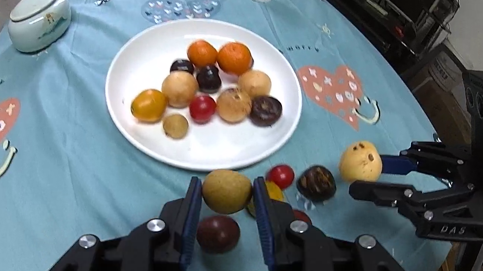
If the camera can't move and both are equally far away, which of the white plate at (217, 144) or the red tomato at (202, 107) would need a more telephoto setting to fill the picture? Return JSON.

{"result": "the red tomato"}

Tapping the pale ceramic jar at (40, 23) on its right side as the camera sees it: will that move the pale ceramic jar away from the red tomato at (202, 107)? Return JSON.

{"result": "yes"}

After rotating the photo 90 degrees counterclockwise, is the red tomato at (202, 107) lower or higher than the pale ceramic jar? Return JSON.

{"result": "higher"}

